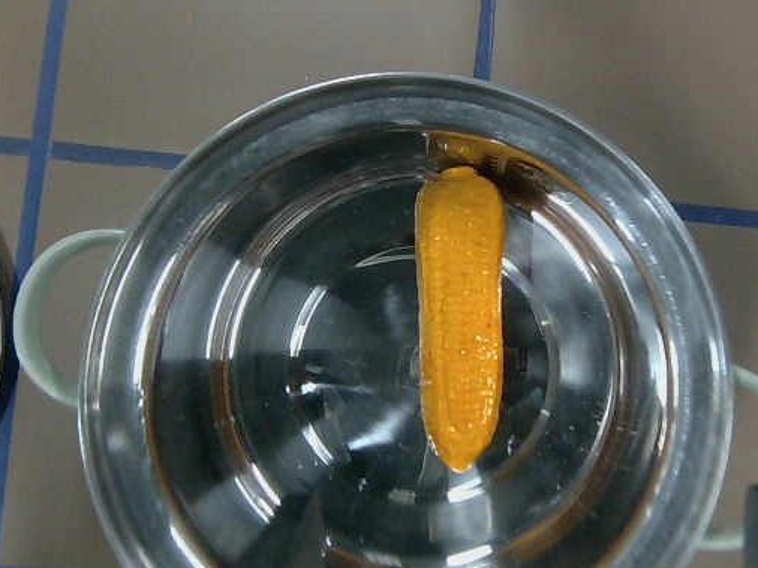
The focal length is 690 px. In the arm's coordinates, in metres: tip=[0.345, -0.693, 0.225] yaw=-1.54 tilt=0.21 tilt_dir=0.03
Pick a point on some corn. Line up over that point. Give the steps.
Corn: pixel (459, 203)
Going straight down, the gripper lands at: (503, 411)
Offset right in the picture ≈ -0.019 m
Offset up in the picture ≈ 0.095 m
Picture right, in the arm's axes = (cos(yaw), sin(yaw)) = (cos(-1.54), sin(-1.54)) = (0.031, -1.000)
Picture up, in the arm's axes = (-sin(yaw), cos(yaw)) = (1.000, 0.031)
Move = offset right * picture right + offset up * picture up = -0.019 * (0.031, -1.000) + 0.095 * (1.000, 0.031) = (0.094, 0.022) m
Target = tip + move = (0.345, -0.693) + (0.094, 0.022) = (0.439, -0.671) m
Distance to move = sqrt(0.094^2 + 0.022^2) = 0.097 m
Lined up already (within 0.02 m)? 0.097 >= 0.02, so no
